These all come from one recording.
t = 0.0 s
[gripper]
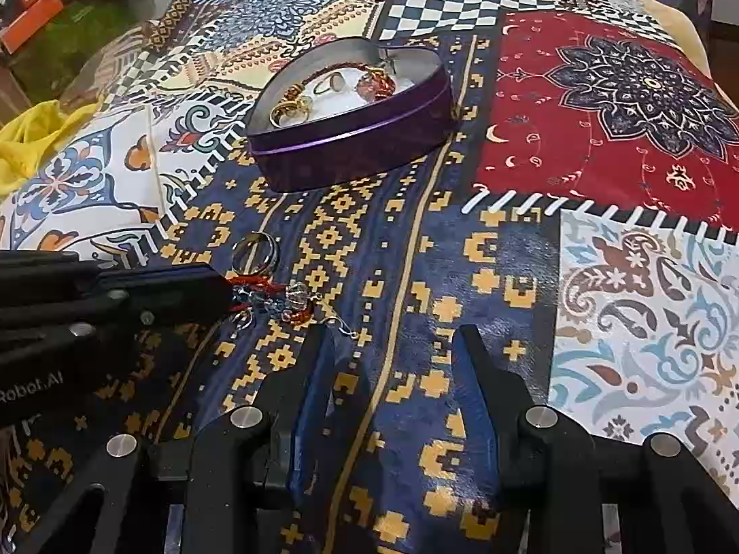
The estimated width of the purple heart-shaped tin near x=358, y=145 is 4 inches.
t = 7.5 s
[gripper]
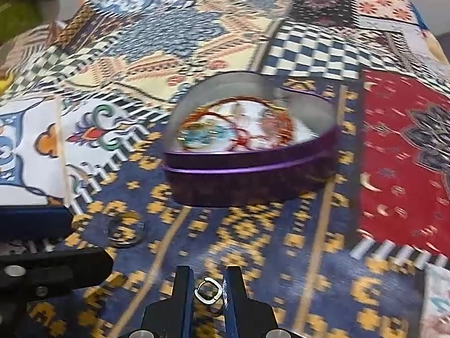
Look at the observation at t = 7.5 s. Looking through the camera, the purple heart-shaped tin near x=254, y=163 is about 6 inches away.
